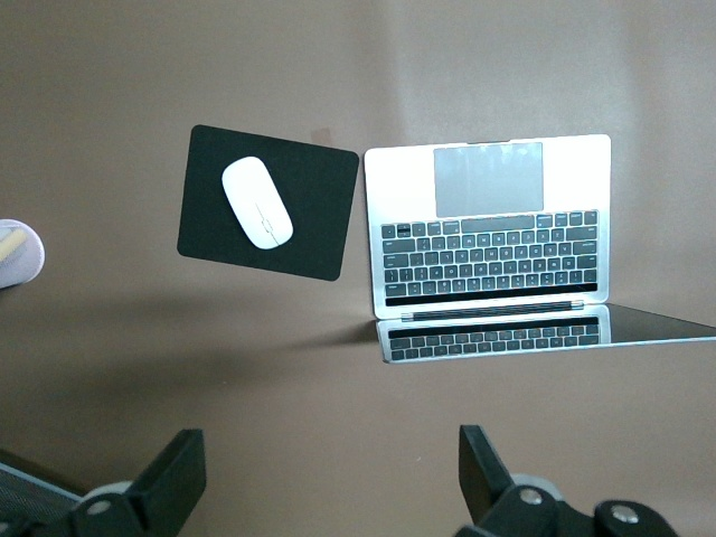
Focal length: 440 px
From the camera, how far is the spot at pixel column 191, row 346?
[a] 22 inches [b] 10 inches
[a]
How far is the spot at pixel column 172, row 253 away from the spot at pixel column 631, row 123?
[a] 23 inches [b] 11 inches [c] 5 inches
[a]
How far does the camera sit from the spot at pixel column 421, row 272?
[a] 21 inches [b] 175 inches [c] 87 inches [d] 43 inches
[a]
Find the distance between the spot at pixel column 371, row 67 and the camera.
[a] 5 inches [b] 20 inches [c] 10 inches
[b]
How far is the spot at pixel column 631, row 123 from where the picture was taken?
[a] 31 inches [b] 21 inches [c] 47 inches
[b]
